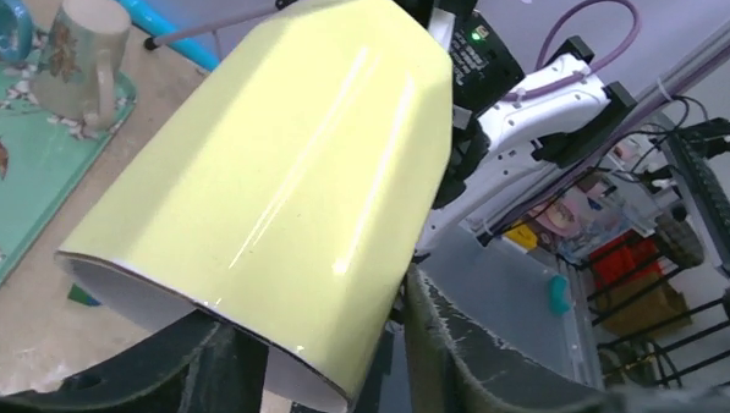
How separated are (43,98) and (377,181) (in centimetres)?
66.9

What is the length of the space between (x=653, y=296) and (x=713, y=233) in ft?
6.28

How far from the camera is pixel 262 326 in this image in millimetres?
100

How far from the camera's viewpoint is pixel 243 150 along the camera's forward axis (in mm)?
114

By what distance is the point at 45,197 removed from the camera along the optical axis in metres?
0.58

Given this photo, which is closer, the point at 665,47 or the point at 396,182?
the point at 396,182

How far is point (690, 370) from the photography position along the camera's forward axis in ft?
7.58

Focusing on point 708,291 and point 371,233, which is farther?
point 708,291

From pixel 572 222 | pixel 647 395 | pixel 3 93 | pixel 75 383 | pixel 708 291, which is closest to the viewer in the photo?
pixel 647 395

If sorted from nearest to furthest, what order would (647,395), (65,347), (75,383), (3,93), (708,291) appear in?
(647,395)
(75,383)
(65,347)
(3,93)
(708,291)

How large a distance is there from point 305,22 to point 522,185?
2.868ft

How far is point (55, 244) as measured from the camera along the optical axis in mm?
566

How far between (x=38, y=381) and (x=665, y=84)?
2.873 feet

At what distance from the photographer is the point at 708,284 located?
7.961 ft

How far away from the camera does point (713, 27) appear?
0.73 m

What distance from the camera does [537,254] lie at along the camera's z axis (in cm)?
112.0

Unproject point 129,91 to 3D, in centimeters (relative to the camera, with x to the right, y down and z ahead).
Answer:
(-33.5, -16.4, 73.6)

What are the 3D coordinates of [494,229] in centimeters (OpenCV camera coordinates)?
(25.0, 4.3, 101.7)

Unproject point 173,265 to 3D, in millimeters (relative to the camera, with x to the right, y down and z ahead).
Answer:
(-36, 11, 98)

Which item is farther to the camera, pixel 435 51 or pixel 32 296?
pixel 32 296

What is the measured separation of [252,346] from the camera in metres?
0.11

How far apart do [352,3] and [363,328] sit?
3.60 inches
